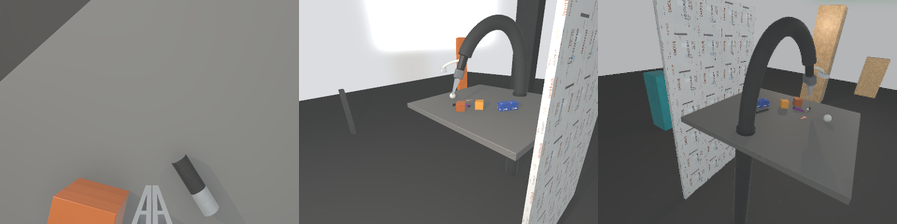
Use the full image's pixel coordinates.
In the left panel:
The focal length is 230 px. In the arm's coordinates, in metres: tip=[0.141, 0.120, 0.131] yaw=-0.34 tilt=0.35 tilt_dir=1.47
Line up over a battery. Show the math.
Battery: at (195, 185)
Spot straight below the gripper: (159, 162)
Error right in the picture ≈ 0.030 m
Error up in the picture ≈ -0.015 m
Picture right, in the arm's axes = (cos(yaw), sin(yaw)) = (cos(-0.34), sin(-0.34)) = (0.943, -0.333)
Picture up, in the arm's axes = (-sin(yaw), cos(yaw)) = (0.333, 0.943)
Move = error right * picture right + error up * picture up = 0.030 * (0.943, -0.333) + (-0.015) * (0.333, 0.943) = (0.023, -0.024) m
Target = tip + move = (0.141, 0.120) + (0.023, -0.024) = (0.164, 0.096) m
Length of the move = sqrt(0.023^2 + (-0.024)^2) = 0.033 m
Lined up before moving (within 0.02 m)? 0.033 >= 0.02, so no
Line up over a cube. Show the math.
Cube: at (88, 203)
Spot straight below the gripper: (159, 162)
Error right in the picture ≈ -0.047 m
Error up in the picture ≈ -0.021 m
Picture right, in the arm's axes = (cos(yaw), sin(yaw)) = (cos(-0.34), sin(-0.34)) = (0.943, -0.333)
Picture up, in the arm's axes = (-sin(yaw), cos(yaw)) = (0.333, 0.943)
Move = error right * picture right + error up * picture up = -0.047 * (0.943, -0.333) + (-0.021) * (0.333, 0.943) = (-0.051, -0.004) m
Target = tip + move = (0.141, 0.120) + (-0.051, -0.004) = (0.090, 0.116) m
Length of the move = sqrt((-0.051)^2 + (-0.004)^2) = 0.051 m
Lined up before moving (within 0.02 m)? 0.051 >= 0.02, so no
